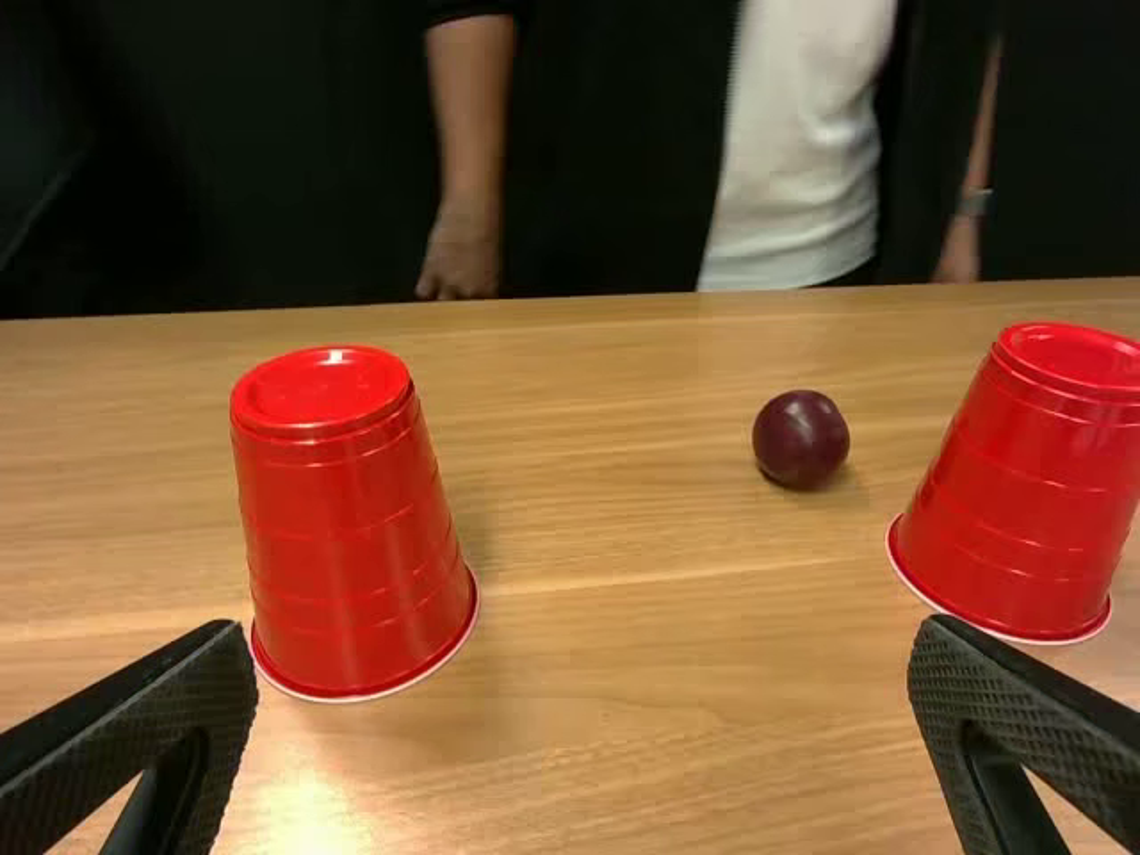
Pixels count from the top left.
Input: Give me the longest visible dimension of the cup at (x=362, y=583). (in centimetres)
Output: 13.5
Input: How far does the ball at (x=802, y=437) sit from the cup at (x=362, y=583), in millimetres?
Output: 230
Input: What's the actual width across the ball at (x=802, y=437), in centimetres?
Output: 5.0
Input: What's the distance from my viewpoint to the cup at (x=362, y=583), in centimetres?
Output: 25.3
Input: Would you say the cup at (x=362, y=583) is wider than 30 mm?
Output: yes
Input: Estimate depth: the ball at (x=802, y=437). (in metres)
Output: 0.363
